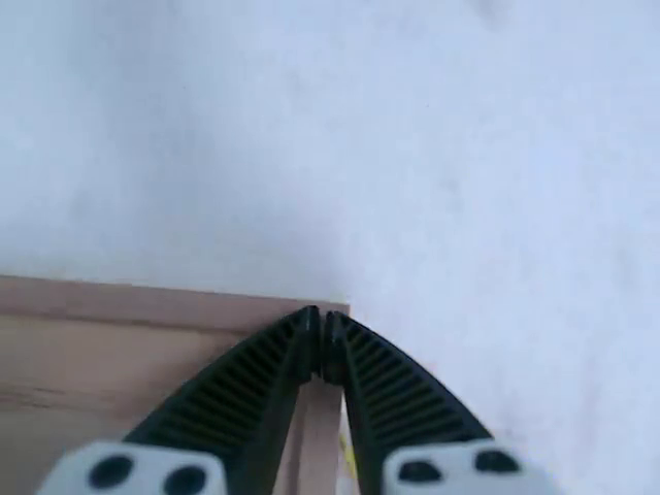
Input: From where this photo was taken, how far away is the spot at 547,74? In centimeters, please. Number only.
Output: 15.6
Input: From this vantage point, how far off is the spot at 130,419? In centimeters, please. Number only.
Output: 13.7
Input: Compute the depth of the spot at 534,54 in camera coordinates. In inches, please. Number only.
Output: 6.2
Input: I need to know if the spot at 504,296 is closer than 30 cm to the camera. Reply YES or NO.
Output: YES
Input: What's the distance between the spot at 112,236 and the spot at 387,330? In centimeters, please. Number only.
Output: 9.6
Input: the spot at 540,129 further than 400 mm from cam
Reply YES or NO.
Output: NO
